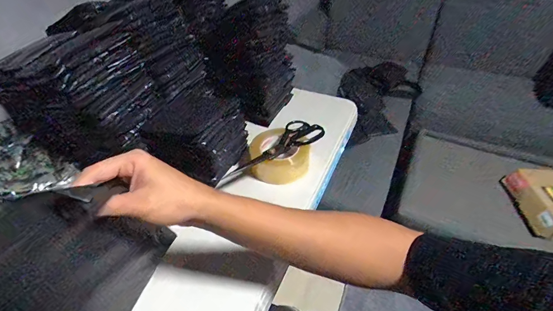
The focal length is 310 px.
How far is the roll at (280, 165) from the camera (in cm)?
63.3
